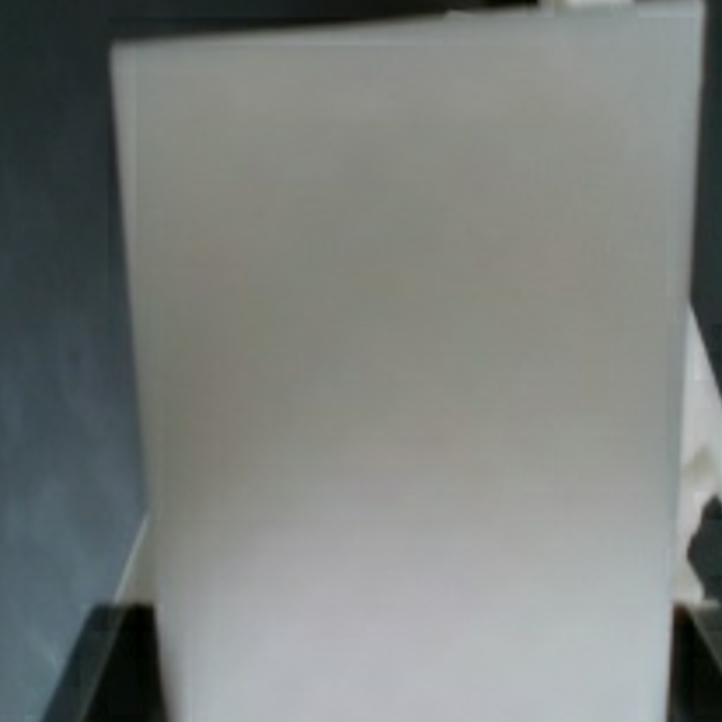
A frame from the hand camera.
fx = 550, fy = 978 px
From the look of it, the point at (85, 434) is 24.0 centimetres from the camera.
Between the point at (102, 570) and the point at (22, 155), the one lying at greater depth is the point at (102, 570).
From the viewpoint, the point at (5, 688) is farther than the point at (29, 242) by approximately 4.1 centimetres.
